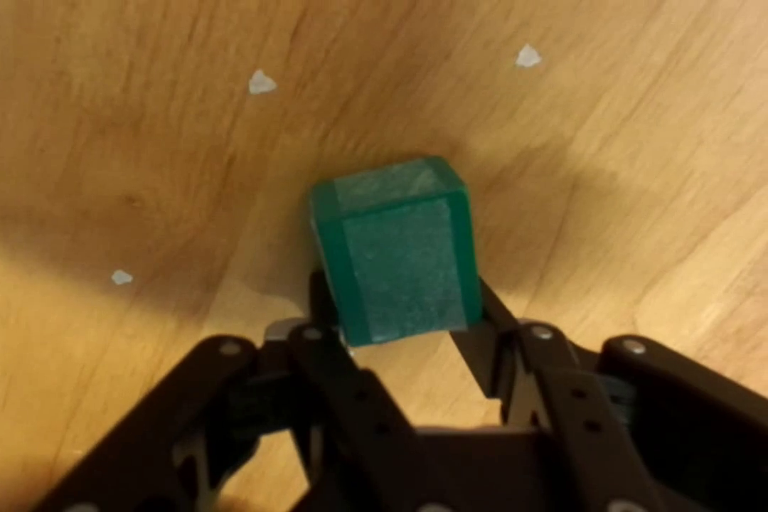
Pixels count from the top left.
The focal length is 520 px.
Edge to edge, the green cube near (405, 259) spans 0.038 meters.
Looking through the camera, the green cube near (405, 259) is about 0.132 meters away.
